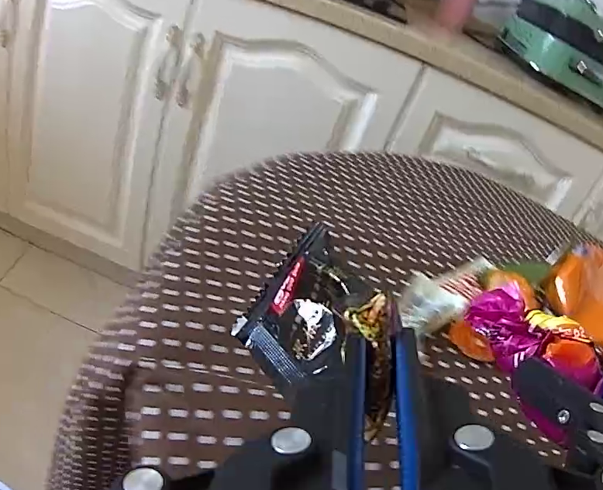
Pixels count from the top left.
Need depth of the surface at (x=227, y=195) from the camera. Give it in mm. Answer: 335 mm
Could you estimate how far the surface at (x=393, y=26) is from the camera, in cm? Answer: 68.7 cm
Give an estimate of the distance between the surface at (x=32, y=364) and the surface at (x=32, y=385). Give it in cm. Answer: 5.4 cm
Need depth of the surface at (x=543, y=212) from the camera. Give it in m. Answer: 0.502 m
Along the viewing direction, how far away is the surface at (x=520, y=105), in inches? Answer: 28.2 in
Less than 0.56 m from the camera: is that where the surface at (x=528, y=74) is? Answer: No
